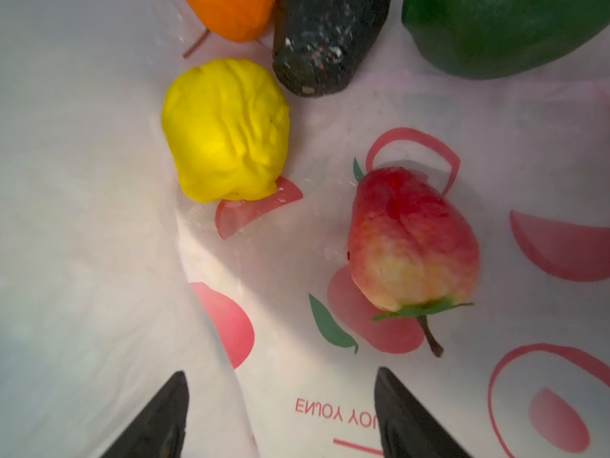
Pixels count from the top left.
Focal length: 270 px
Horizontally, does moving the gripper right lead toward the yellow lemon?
No
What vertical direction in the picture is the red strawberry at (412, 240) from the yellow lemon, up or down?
Down
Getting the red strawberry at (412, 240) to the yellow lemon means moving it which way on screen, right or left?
Left
